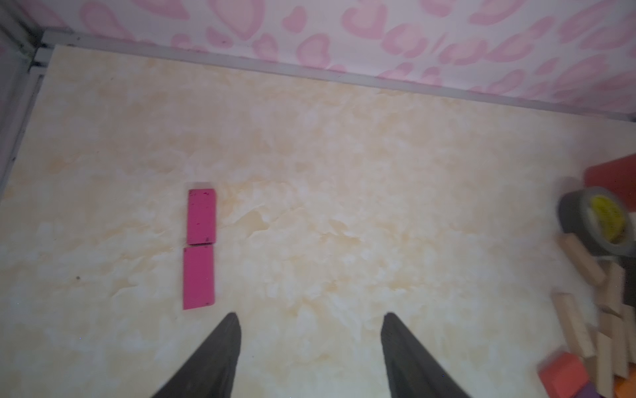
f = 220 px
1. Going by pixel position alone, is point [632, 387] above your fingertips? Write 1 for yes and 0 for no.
0
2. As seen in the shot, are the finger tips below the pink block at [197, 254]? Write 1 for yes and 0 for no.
1
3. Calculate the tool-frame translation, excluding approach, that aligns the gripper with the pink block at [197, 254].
left 126 mm, down 76 mm
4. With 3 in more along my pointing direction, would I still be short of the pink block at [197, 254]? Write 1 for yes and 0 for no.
1
